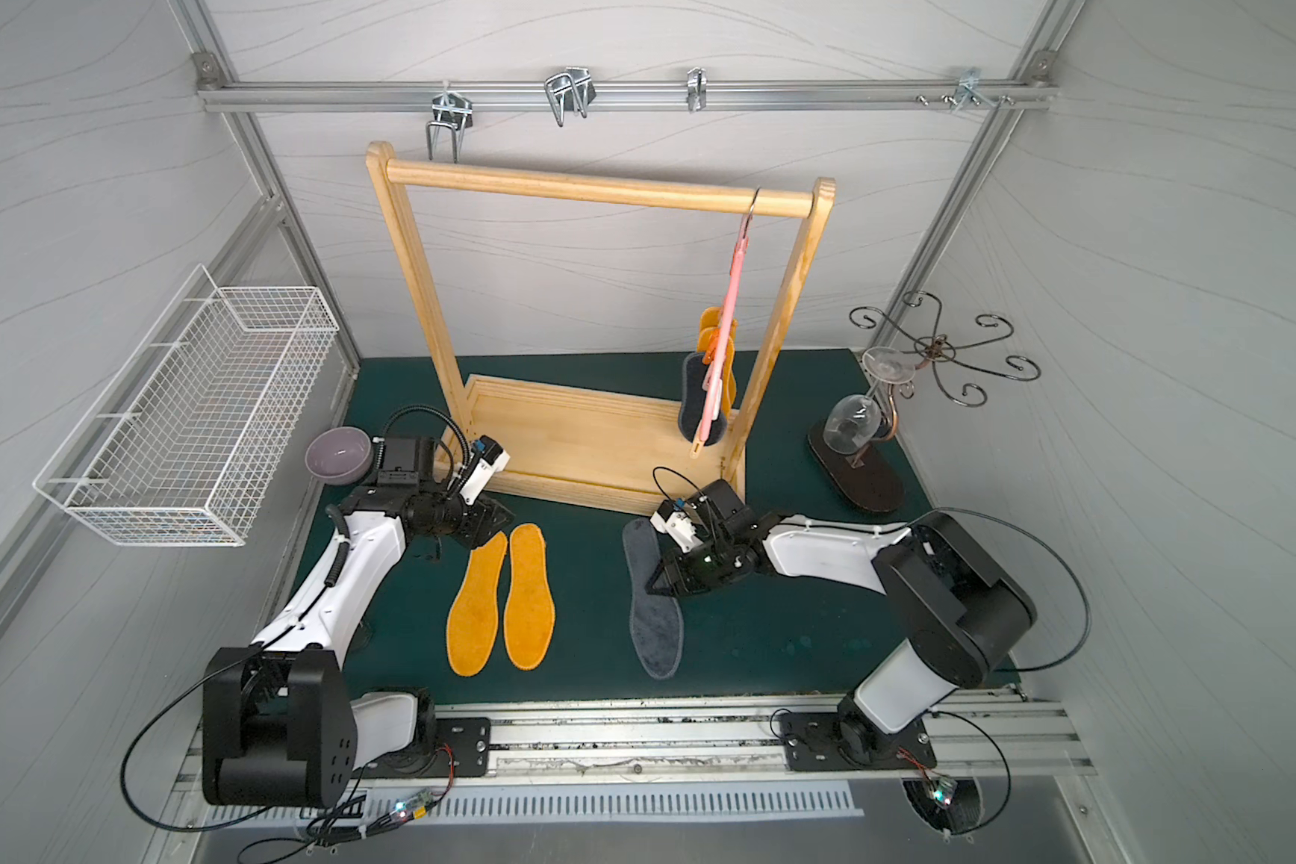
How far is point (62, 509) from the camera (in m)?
0.546
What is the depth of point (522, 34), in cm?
77.8
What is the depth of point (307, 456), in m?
0.992
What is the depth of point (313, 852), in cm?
67.7
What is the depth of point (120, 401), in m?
0.630
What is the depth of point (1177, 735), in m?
0.635
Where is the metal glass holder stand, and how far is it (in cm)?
(871, 478), 102.6 cm
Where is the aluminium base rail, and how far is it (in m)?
(682, 746), 0.766 m
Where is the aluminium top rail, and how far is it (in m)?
(221, 89), 0.785 m
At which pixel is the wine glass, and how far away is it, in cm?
(852, 426), 87.0 cm
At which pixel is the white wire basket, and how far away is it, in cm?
(227, 412), 72.6 cm
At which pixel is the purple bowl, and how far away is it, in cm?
(337, 456), 102.5 cm
